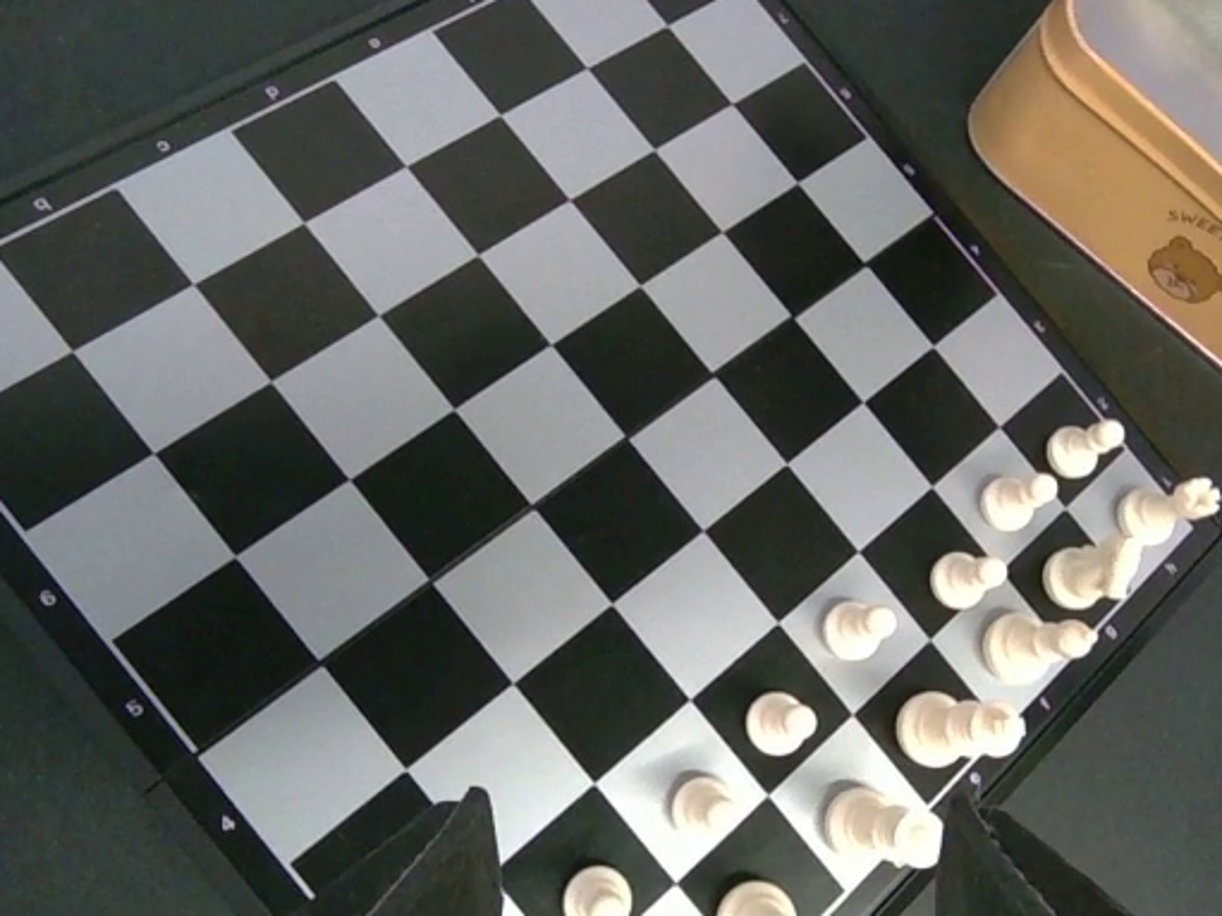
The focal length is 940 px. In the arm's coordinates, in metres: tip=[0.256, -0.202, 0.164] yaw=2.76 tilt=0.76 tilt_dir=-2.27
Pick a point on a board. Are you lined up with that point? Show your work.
Board: pixel (443, 414)
Going straight down, the gripper lands at: (562, 816)
Offset right in the image ≈ -0.035 m
Offset up in the image ≈ 0.098 m
Image right, in the arm's axes = (cos(yaw), sin(yaw)) = (cos(2.76), sin(2.76)) = (-0.928, 0.372)
Image up, in the arm's axes = (-sin(yaw), cos(yaw)) = (-0.372, -0.928)
Move = offset right * image right + offset up * image up = -0.035 * (-0.928, 0.372) + 0.098 * (-0.372, -0.928) = (-0.004, -0.104) m
Goal = tip + move = (0.256, -0.202) + (-0.004, -0.104) = (0.252, -0.306) m
Distance to move = sqrt((-0.004)^2 + (-0.104)^2) = 0.104 m
Lined up (within 0.02 m)? 0.104 >= 0.02, so no
